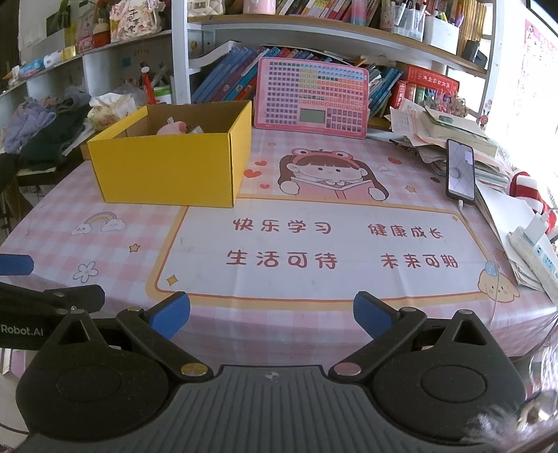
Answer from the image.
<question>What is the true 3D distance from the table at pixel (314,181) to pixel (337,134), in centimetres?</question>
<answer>29.0 cm</answer>
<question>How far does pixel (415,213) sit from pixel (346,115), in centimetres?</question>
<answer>37.9 cm</answer>
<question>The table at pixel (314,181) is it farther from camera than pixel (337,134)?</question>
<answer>no</answer>
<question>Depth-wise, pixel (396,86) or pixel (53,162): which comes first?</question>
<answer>pixel (53,162)</answer>
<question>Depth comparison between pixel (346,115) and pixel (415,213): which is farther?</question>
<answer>pixel (346,115)</answer>
